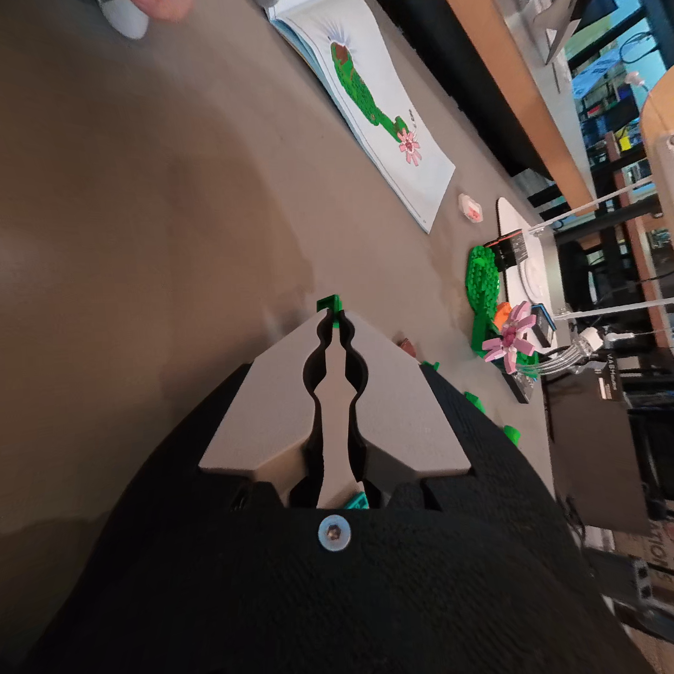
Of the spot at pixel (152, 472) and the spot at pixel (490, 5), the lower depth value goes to the spot at pixel (152, 472).
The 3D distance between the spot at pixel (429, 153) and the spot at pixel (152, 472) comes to 36.2cm.
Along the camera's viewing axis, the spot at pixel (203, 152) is 14.9cm out.
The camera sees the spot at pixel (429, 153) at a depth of 30.6cm.
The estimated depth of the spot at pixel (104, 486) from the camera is 10.3cm.
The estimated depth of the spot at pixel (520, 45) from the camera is 33.5cm.
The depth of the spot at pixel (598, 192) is 154.8cm.
